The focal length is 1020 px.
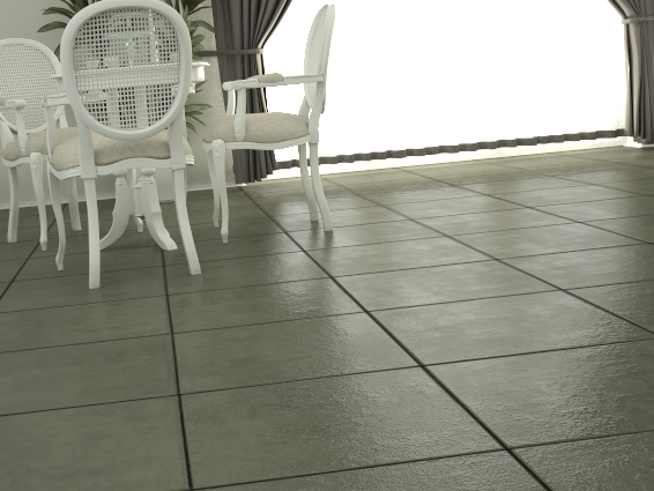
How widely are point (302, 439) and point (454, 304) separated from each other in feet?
3.82

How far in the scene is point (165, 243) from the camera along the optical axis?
4579 millimetres

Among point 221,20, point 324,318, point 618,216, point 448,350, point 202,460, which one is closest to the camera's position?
point 202,460

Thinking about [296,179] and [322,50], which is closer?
[322,50]

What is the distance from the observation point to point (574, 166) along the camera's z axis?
6710 millimetres

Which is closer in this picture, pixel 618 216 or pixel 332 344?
pixel 332 344

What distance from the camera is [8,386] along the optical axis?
2.57 metres

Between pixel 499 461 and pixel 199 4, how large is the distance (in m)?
5.23

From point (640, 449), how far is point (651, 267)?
1653mm

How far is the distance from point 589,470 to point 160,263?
106 inches

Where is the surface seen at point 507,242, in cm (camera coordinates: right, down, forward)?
(72, -2, 412)

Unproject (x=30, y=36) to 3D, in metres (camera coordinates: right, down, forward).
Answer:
(-2.03, -1.43, 6.82)

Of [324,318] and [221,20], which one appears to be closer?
[324,318]

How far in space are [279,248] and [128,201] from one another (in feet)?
2.70

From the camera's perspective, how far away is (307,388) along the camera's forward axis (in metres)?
2.38

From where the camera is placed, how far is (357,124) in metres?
7.30

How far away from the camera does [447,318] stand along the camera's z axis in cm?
295

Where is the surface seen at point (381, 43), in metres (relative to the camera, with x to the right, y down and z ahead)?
(0.39, -1.44, 7.24)

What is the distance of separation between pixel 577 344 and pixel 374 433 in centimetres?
76

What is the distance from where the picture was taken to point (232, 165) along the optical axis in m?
7.14

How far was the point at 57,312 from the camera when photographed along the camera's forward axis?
342 cm

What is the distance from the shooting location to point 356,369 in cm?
251

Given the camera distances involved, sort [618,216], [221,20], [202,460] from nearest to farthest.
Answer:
[202,460], [618,216], [221,20]
